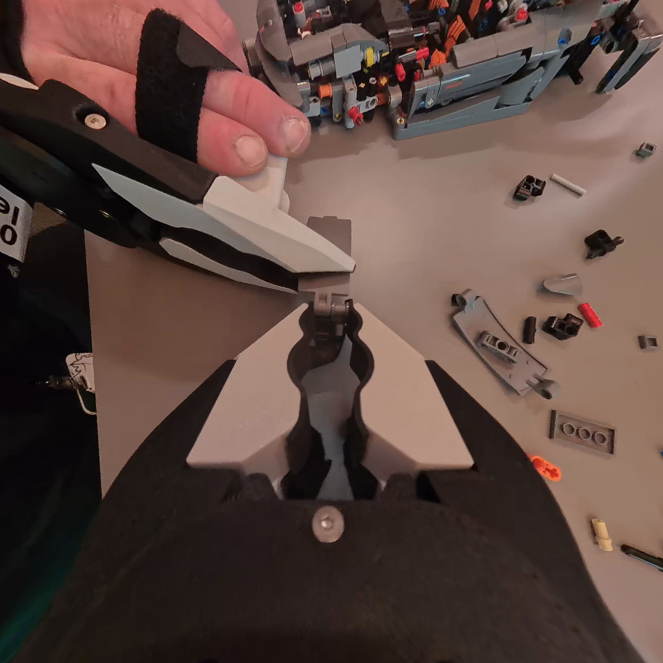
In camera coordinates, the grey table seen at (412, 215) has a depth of 189 mm.
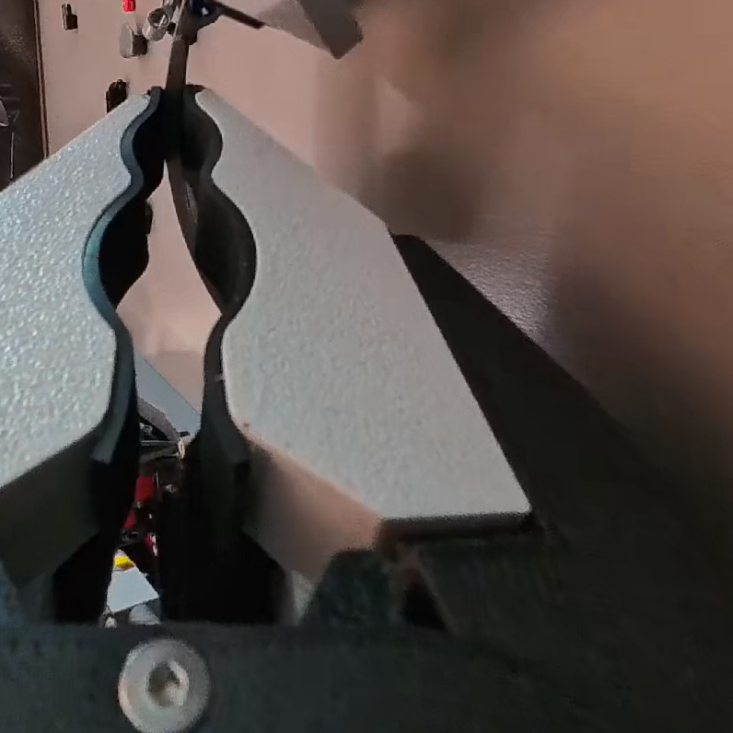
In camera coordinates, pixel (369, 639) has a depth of 60 mm.
